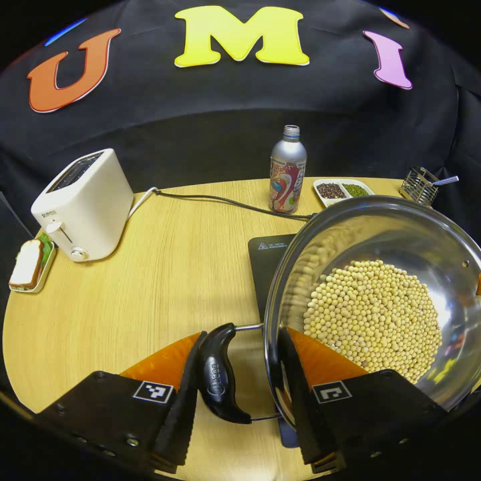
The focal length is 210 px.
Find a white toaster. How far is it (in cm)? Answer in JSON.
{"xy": [80, 208], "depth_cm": 23.3}
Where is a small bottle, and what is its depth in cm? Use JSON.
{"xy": [288, 159], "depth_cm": 29.5}
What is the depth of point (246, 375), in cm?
20.1
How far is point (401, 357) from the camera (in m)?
0.140
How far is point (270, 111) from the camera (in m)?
0.433
